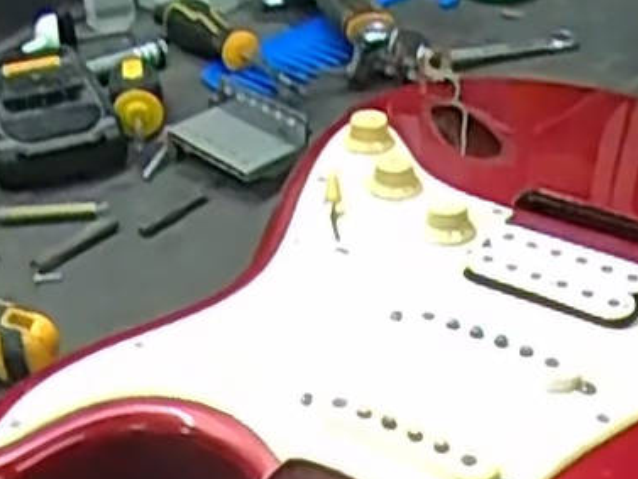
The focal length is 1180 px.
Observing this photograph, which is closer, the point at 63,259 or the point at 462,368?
the point at 462,368

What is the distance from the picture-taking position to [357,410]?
0.40 metres

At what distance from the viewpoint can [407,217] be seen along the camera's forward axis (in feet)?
1.75

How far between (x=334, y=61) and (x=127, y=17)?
18.6 centimetres

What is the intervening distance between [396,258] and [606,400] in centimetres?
11.7

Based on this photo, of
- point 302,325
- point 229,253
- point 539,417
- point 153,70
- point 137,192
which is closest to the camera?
point 539,417

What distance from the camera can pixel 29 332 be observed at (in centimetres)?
49.2

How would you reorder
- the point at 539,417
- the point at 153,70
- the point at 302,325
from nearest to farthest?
the point at 539,417
the point at 302,325
the point at 153,70

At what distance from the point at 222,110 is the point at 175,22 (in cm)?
17.1

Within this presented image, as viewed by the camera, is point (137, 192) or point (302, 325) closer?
point (302, 325)

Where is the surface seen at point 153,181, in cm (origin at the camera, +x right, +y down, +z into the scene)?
(-9.3, -3.2, 65.8)

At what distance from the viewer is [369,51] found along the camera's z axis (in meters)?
0.74

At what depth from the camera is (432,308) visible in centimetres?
45.6

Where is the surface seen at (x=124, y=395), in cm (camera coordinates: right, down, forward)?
(-7.1, 5.7, 42.3)

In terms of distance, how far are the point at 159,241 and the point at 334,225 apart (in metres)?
0.12

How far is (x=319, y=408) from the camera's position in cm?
41.3

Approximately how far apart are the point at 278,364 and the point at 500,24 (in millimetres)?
466

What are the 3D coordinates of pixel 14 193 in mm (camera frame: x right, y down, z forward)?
(-168, -26, 641)

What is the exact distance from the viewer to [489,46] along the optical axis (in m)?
0.81

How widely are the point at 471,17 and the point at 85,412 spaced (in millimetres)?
514

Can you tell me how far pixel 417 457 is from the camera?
0.39 metres

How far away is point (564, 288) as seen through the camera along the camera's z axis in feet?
1.52

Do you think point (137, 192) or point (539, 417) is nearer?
point (539, 417)
